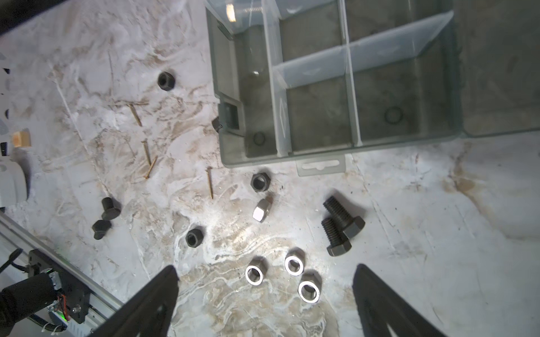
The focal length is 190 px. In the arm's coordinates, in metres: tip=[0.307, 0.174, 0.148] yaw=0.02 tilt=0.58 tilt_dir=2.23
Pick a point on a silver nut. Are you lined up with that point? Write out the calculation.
Silver nut: pixel (256, 270)
Going straight down, the gripper lands at: (306, 211)
Gap right in the picture ≈ -0.065 m
Gap up in the picture ≈ -0.077 m
Picture right, in the arm's axes = (cos(yaw), sin(yaw)) = (cos(0.02), sin(0.02)) = (1.000, 0.020)
Picture up, in the arm's axes = (-sin(yaw), cos(yaw)) = (-0.020, 1.000)
Move = gap right · picture right + gap up · picture up = -0.065 · (1.000, 0.020) + (-0.077) · (-0.020, 1.000) = (-0.063, -0.078) m
New position = tip + move = (0.307, 0.174) + (-0.063, -0.078) = (0.244, 0.096) m
Length of the move = √((-0.063)² + (-0.078)²) = 0.100 m
Lined up (within 0.02 m)? 0.100 ≥ 0.02, so no
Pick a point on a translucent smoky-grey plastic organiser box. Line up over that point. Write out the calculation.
Translucent smoky-grey plastic organiser box: pixel (336, 76)
Going straight down, the gripper lands at: (306, 211)
Gap right in the picture ≈ 0.033 m
Gap up in the picture ≈ 0.136 m
Picture right, in the arm's axes = (cos(yaw), sin(yaw)) = (cos(0.02), sin(0.02)) = (1.000, 0.020)
Picture up, in the arm's axes = (-sin(yaw), cos(yaw)) = (-0.020, 1.000)
Move = gap right · picture right + gap up · picture up = 0.033 · (1.000, 0.020) + 0.136 · (-0.020, 1.000) = (0.030, 0.137) m
New position = tip + move = (0.307, 0.174) + (0.030, 0.137) = (0.337, 0.311) m
Length of the move = √(0.030² + 0.137²) = 0.140 m
Lined up before the move (within 0.02 m)? 0.140 ≥ 0.02, so no
